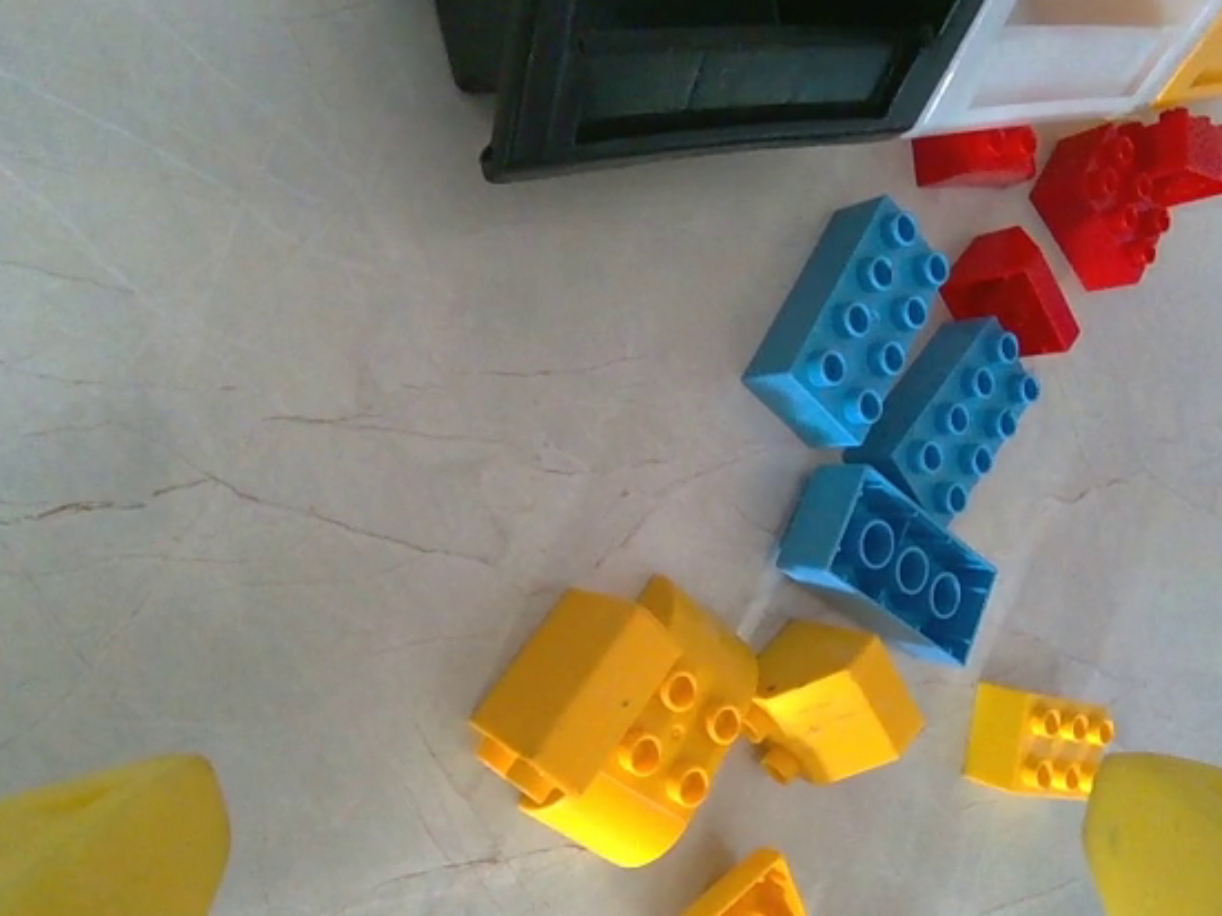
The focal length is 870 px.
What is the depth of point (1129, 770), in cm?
8.5
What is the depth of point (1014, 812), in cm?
29.9
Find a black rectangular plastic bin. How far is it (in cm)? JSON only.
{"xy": [624, 47], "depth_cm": 16.0}
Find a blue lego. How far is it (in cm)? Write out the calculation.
Position in the image: (826, 367)
Edge pixels: (793, 428), (910, 217)
Size in the image = sqrt((910 - 793)^2 + (428 - 217)^2) = 241 px
Actual size: about 6.7 cm
Depth = focal length * actual size / size in the image = 870 * 6.7 / 241 = 24.2 cm
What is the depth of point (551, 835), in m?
0.202
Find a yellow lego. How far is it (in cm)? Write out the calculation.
Position in the image: (1039, 744)
Edge pixels: (1028, 793), (1049, 698)
Size in the image = sqrt((1049 - 1028)^2 + (793 - 698)^2) = 97 px
Actual size: about 3.1 cm
Depth = focal length * actual size / size in the image = 870 * 3.1 / 97 = 27.8 cm
